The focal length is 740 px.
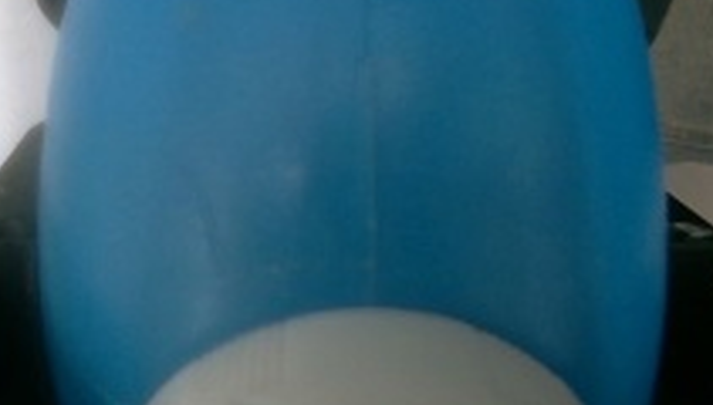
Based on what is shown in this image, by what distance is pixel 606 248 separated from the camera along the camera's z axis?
0.238 ft

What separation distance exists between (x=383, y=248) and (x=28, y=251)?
3.8 cm

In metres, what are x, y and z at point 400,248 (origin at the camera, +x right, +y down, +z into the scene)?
(0.004, 0.004, 0.067)

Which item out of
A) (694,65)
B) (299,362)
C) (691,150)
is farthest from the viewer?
(691,150)

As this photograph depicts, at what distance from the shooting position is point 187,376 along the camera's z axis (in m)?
0.060

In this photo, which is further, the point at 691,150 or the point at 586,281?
the point at 691,150

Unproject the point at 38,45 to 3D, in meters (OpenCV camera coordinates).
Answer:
(-0.123, -0.061, 0.266)

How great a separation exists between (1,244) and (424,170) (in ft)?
0.146

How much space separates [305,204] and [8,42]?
0.806 ft

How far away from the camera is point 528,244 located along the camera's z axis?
0.230 feet

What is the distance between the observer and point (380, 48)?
0.220 feet

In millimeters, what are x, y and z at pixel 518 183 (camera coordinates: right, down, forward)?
(14, -2, 70)

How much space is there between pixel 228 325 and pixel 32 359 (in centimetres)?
2.7

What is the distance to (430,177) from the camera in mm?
68

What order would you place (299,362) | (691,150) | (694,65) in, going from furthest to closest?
1. (691,150)
2. (694,65)
3. (299,362)

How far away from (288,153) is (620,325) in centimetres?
3.5

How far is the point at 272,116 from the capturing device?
66mm

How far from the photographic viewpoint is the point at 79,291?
0.069 meters

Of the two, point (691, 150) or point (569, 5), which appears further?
point (691, 150)

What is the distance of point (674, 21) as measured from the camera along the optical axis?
1.295 ft

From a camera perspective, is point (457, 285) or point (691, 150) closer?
point (457, 285)

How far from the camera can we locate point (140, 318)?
67 millimetres

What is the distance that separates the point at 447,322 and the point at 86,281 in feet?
0.110
